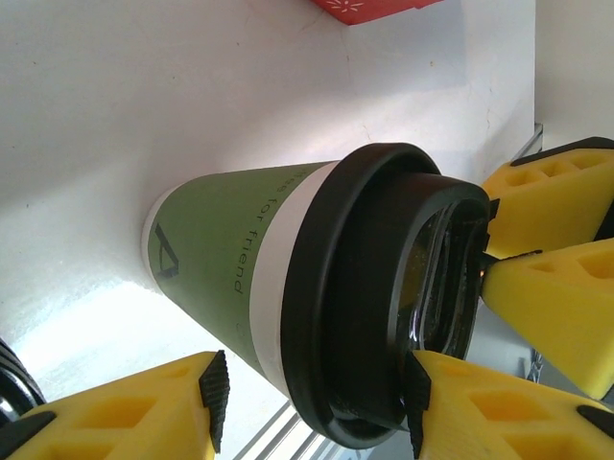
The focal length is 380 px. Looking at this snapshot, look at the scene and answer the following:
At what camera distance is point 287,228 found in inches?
3.51

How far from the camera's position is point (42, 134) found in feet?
0.451

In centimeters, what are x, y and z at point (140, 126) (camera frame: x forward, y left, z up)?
(16.2, 7.2, 4.4)

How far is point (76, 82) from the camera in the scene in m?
0.143

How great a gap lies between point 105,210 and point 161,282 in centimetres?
3.9

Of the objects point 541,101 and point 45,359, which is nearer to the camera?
point 45,359

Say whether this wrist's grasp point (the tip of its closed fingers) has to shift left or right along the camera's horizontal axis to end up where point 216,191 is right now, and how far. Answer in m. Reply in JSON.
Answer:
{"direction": "left", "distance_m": 0.033}

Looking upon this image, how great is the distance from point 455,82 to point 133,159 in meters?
0.327

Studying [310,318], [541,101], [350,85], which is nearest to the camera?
[310,318]

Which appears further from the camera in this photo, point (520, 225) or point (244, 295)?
point (520, 225)

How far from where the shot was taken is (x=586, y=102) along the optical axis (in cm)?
58.0

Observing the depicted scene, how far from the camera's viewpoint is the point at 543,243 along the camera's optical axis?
151 mm

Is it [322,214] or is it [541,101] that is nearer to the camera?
[322,214]

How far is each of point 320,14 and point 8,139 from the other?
181 mm

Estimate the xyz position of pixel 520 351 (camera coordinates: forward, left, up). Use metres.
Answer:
(0.731, -0.416, -0.238)

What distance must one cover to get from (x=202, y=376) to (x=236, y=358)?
150 millimetres

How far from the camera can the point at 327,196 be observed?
0.286ft

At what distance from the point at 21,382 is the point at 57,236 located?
0.066 meters

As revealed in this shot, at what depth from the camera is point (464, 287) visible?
127mm

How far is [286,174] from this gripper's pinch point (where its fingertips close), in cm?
5.4

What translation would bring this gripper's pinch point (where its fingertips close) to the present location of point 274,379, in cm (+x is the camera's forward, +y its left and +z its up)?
(0.0, 1.0, -0.3)

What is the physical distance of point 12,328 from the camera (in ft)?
0.454

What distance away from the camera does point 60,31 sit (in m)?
0.137

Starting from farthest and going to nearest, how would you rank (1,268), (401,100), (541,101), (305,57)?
1. (541,101)
2. (401,100)
3. (305,57)
4. (1,268)

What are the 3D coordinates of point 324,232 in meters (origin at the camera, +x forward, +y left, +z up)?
(0.082, -0.004, -0.001)

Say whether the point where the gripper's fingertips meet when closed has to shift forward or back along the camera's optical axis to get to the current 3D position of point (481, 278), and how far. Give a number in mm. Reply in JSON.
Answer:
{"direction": "forward", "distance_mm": 29}

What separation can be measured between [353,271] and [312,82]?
18.0 cm
